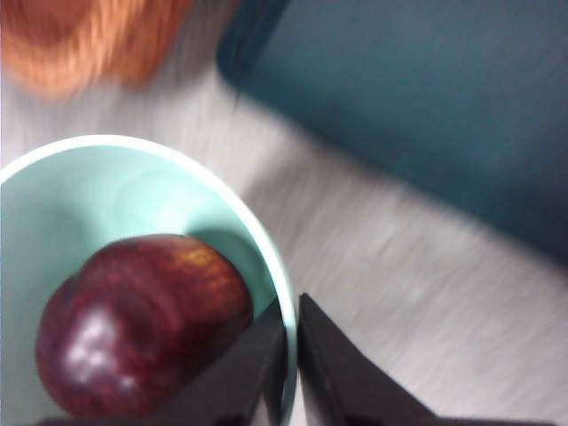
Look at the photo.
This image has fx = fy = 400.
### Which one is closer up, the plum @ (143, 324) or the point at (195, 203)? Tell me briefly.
Looks like the plum @ (143, 324).

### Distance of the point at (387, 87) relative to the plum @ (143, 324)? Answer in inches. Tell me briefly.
6.5 inches

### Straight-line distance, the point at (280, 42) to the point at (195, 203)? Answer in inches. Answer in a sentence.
I get 5.3 inches.

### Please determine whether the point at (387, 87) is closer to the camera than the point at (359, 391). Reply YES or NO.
NO

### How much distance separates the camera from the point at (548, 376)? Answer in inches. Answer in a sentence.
It's 6.6 inches away.

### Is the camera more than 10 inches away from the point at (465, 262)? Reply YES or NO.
NO

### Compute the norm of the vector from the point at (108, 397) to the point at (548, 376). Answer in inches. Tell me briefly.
Best guess: 6.7 inches.

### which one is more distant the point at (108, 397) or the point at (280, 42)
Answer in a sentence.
The point at (280, 42) sits farther back.

